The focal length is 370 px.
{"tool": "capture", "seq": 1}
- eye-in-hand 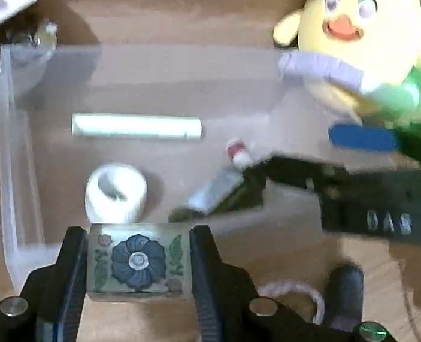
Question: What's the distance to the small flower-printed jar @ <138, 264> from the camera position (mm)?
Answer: 111 mm.

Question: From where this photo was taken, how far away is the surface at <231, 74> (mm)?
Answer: 320 mm.

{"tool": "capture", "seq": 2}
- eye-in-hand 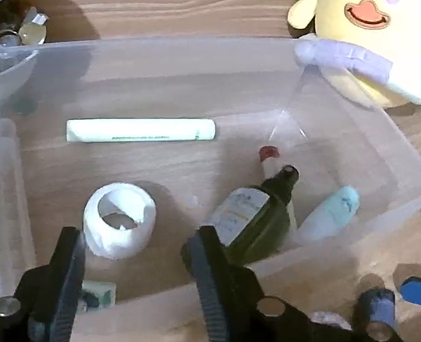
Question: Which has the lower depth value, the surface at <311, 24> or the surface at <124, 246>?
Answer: The surface at <124, 246>.

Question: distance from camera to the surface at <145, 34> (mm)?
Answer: 345 mm.

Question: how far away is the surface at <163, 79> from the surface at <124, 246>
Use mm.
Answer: 122 mm.

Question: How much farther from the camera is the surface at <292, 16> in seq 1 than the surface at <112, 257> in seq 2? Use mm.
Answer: 237 mm.

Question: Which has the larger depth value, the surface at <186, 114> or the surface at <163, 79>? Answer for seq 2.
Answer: The surface at <186, 114>.

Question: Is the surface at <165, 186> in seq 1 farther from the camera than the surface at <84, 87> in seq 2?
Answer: Yes.

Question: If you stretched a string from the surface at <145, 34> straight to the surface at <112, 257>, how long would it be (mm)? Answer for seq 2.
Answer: 238 mm.

